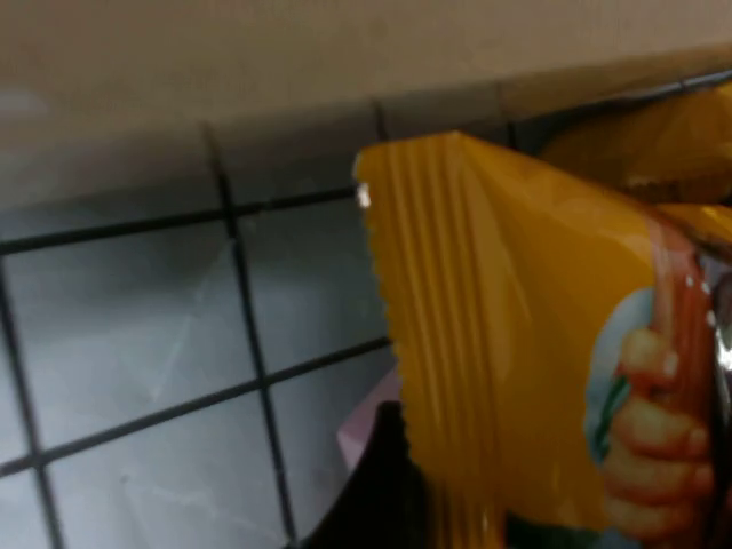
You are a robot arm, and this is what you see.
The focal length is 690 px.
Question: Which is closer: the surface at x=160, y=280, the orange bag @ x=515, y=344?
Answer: Measured from the camera, the closer of the surface at x=160, y=280 and the orange bag @ x=515, y=344 is the orange bag @ x=515, y=344.

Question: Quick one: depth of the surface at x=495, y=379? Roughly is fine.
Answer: The range from the camera to the surface at x=495, y=379 is 8 cm.

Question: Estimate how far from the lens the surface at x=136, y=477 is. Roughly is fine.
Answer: The surface at x=136, y=477 sits 15 cm from the camera.

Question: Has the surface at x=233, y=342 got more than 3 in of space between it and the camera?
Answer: Yes.

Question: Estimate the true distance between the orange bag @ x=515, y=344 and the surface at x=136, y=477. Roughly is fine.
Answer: Measured in 3D, the distance from the orange bag @ x=515, y=344 to the surface at x=136, y=477 is 10 cm.

